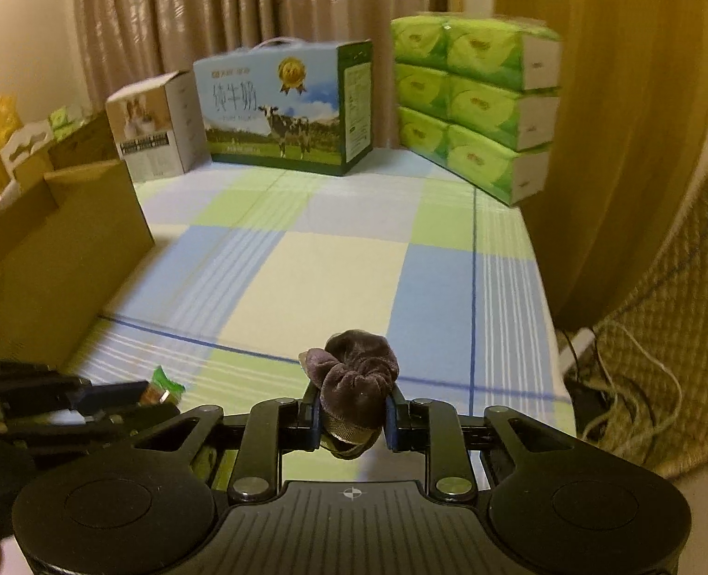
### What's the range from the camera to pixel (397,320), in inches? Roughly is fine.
Pixel (397,320) is at a depth of 12 in.

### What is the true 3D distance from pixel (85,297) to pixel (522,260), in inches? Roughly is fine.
The distance separating pixel (85,297) and pixel (522,260) is roughly 19 in.

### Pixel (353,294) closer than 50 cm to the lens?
Yes

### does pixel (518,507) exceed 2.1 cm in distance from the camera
Yes

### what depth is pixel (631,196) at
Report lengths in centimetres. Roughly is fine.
The camera is separated from pixel (631,196) by 53 cm.

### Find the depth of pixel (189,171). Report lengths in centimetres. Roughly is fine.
Pixel (189,171) appears at a camera distance of 57 cm.

